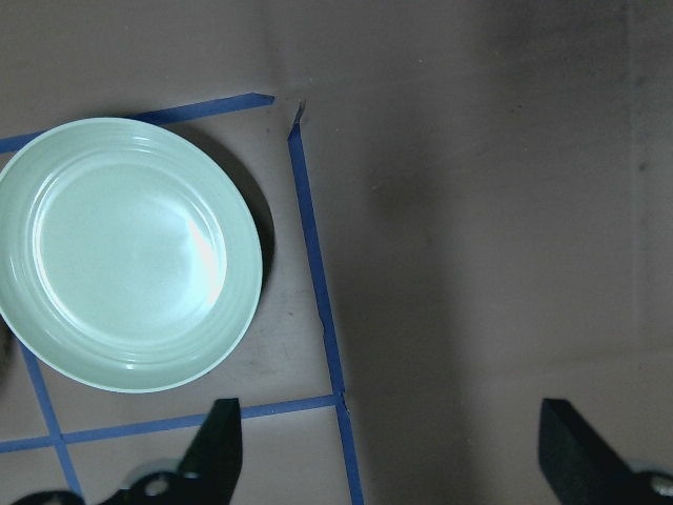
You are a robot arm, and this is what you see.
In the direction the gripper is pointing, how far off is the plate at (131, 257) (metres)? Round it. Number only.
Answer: 0.21
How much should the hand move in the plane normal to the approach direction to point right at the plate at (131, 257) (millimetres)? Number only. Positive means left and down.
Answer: 168, -32
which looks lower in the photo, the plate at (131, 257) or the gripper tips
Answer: the gripper tips
